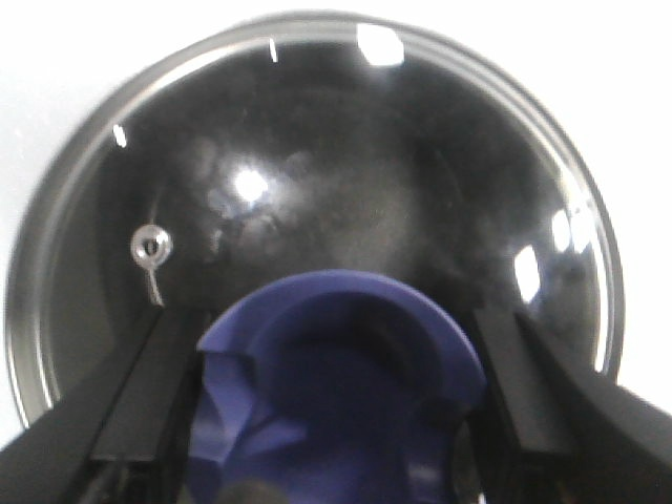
What's the camera's distance to pixel (466, 459)?
(A) 57.3 cm
(B) 31.6 cm
(C) 9.6 cm
(D) 17.4 cm
Answer: (C)
What distance is pixel (338, 364) from the camera at?
(A) 9.8 cm
(B) 14.4 cm
Answer: (A)
For pixel (128, 436) and pixel (309, 87), which is farther from the camera?
(A) pixel (309, 87)
(B) pixel (128, 436)
Answer: (A)
What's the camera depth reading for pixel (276, 28)?
(A) 33.0 cm
(B) 10.6 cm
(C) 6.0 cm
(D) 18.7 cm
Answer: (D)
How distant is pixel (317, 477) from pixel (128, 436)?
(A) 8.8 cm
(B) 5.5 cm
(C) 3.4 cm
(D) 2.1 cm
Answer: (C)
How distant is pixel (276, 28) from pixel (309, 87) in centimetres?
Answer: 2.4 cm
Distance between pixel (603, 458) and pixel (338, 364) please
(A) 2.1 cm
(B) 4.5 cm
(C) 1.0 cm
Answer: (B)
